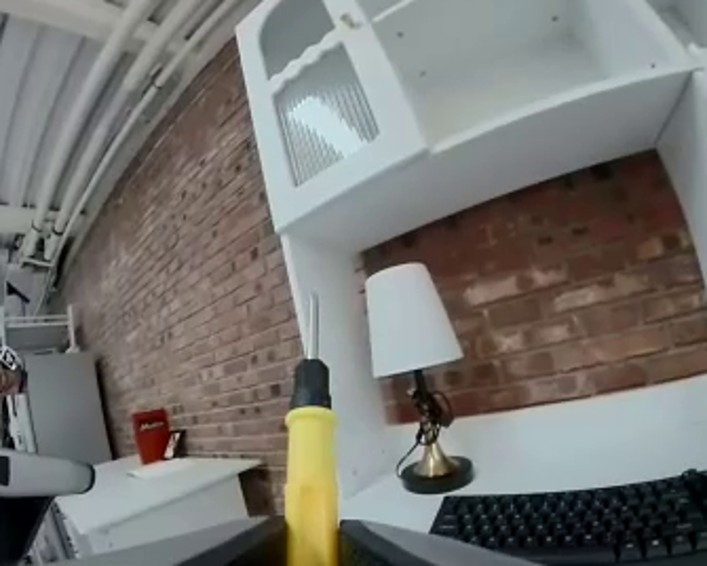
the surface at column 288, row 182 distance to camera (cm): 59.1
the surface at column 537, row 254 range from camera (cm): 65.2
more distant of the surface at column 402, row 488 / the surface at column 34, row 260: surface at column 34, row 260
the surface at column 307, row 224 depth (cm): 60.4
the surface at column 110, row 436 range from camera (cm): 172.7
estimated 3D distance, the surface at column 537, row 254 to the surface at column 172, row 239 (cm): 142.0
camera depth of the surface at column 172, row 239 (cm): 137.2
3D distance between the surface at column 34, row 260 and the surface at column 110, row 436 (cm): 169.9
